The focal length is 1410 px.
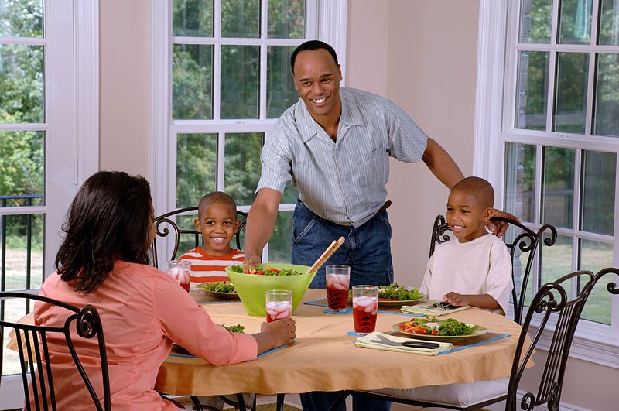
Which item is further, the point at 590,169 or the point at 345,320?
the point at 590,169

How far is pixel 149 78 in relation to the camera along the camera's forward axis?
678 centimetres

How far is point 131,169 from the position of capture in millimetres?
6783

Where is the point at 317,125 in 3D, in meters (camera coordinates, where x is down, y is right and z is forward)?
(-0.30, 0.03, 5.39)

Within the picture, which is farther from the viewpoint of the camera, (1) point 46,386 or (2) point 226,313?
(2) point 226,313

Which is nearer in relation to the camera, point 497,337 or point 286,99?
point 497,337

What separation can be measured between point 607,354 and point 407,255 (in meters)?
1.96

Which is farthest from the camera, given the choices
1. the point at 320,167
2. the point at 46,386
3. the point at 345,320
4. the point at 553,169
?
the point at 553,169

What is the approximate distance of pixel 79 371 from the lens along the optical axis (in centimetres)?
333

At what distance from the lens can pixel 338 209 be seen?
5440mm

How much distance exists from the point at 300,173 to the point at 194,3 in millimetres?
1860

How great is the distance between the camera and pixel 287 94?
24.8 ft

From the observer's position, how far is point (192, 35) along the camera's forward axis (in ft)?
23.2

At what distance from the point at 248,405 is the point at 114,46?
6.61ft

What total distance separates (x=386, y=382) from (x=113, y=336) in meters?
0.67

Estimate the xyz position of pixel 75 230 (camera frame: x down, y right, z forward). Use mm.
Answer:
(60, -569, 3427)

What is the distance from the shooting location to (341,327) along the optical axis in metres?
4.06

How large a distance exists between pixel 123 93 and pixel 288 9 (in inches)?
48.9

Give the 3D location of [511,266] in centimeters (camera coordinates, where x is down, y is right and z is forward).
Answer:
(22, 73, 512)

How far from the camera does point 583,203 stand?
6.27 m

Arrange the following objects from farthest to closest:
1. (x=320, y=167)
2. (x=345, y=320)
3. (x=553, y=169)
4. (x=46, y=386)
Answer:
(x=553, y=169) → (x=320, y=167) → (x=345, y=320) → (x=46, y=386)

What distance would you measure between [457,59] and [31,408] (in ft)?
13.1

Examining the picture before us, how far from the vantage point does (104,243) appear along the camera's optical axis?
3398 millimetres
